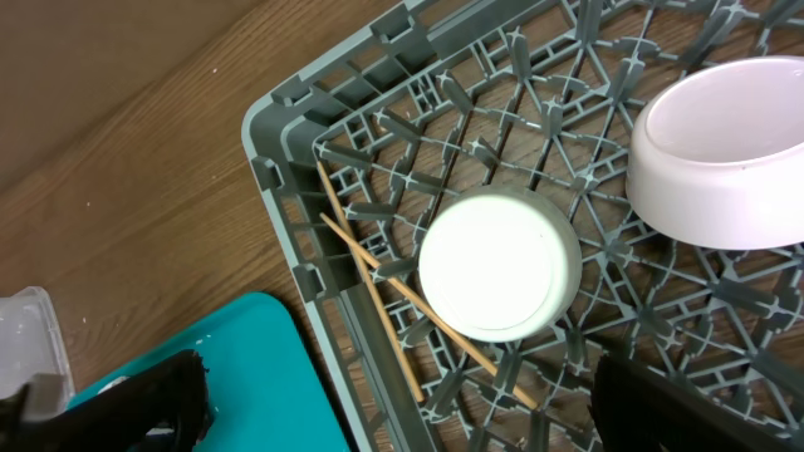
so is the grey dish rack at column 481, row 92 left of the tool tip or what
No.
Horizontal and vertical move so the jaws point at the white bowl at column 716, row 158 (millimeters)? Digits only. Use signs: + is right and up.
[163, 16]
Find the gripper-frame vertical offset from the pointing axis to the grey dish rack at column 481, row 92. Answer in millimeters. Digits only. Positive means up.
28
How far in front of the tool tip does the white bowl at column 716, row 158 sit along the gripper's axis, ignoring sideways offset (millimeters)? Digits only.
132
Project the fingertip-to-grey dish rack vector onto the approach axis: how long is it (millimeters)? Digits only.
303
